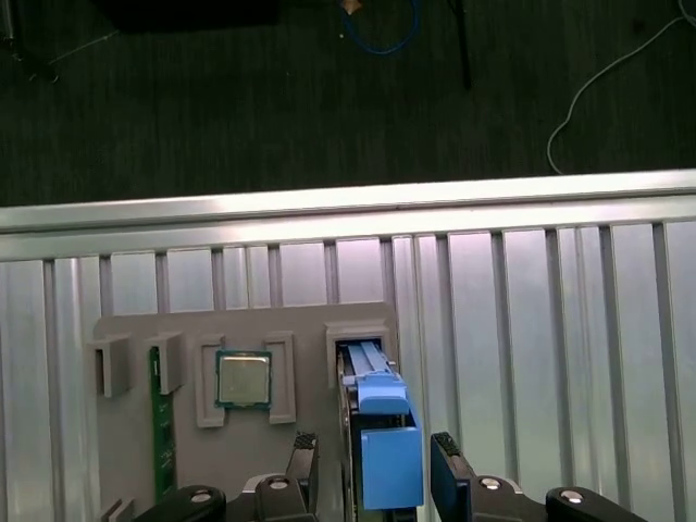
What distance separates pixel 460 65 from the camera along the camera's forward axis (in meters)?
1.15

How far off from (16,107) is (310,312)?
126.1cm

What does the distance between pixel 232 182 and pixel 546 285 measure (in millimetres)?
952

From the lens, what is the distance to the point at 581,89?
1.16m

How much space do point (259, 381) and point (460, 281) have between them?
153 mm

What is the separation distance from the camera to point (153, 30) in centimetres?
112.0

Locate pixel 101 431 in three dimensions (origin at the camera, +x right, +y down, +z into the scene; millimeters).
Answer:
(-167, 112, 288)

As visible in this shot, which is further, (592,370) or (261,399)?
(592,370)

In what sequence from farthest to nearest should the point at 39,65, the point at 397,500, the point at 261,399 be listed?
the point at 39,65
the point at 261,399
the point at 397,500

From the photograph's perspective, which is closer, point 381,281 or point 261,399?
point 261,399

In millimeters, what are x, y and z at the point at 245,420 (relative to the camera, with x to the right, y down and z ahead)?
(-69, 104, 288)

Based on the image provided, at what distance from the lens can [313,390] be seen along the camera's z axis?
0.949 feet

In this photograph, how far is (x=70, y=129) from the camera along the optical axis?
111.6 cm

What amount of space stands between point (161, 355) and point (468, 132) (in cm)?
105.9

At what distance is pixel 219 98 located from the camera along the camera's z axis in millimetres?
1123

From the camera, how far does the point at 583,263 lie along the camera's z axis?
1.004 feet

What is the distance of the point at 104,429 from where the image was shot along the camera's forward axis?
0.945ft

